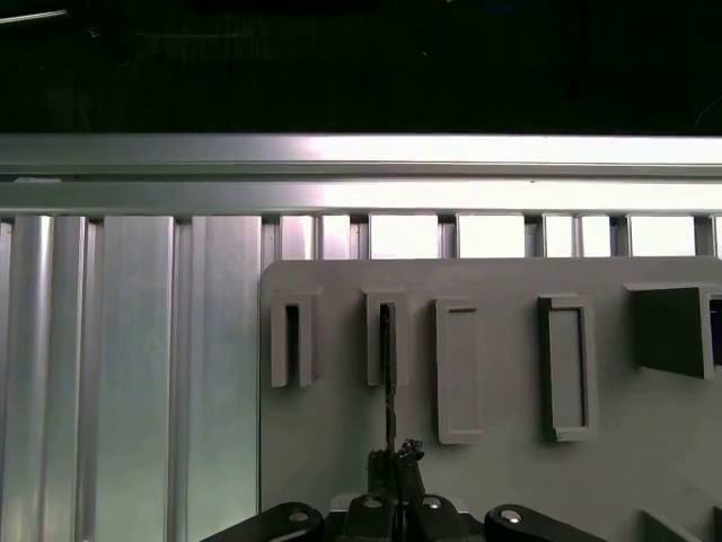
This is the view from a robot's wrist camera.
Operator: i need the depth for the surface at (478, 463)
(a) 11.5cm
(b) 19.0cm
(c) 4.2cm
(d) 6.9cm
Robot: b
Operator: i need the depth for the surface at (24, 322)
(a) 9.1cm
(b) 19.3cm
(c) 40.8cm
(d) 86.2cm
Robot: b
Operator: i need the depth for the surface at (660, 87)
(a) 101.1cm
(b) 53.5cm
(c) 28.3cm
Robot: a
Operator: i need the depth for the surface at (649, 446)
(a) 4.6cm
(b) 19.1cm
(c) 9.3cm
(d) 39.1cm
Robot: b
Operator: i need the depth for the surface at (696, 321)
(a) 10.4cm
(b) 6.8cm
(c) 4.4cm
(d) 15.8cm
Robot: d
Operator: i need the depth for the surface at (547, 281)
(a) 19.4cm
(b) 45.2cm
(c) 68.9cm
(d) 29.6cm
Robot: a
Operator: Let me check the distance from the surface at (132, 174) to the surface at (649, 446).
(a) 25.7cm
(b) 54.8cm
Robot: a
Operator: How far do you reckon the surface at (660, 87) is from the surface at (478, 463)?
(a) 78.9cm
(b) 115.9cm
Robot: b
